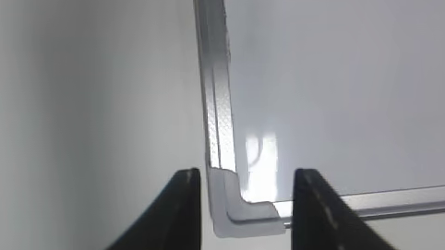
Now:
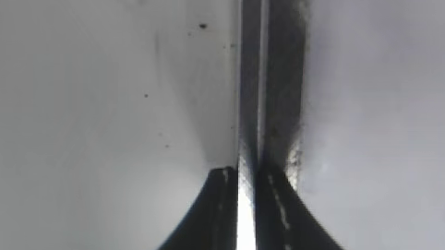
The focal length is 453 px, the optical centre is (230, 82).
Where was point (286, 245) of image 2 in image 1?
on the gripper
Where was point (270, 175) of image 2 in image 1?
on the gripper
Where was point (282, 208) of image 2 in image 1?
on the gripper
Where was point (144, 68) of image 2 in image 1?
out of view
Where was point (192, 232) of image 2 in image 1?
on the gripper
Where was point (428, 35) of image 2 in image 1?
out of view
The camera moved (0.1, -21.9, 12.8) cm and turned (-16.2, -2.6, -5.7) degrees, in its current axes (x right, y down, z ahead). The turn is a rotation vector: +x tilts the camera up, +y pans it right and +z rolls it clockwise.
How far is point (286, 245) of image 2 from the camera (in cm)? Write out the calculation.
Same point in image 1: it moves with the camera, so can't triangulate
Depth ≈ 8.1 cm
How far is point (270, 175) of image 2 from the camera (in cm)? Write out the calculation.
Same point in image 1: it moves with the camera, so can't triangulate
Depth ≈ 11.0 cm
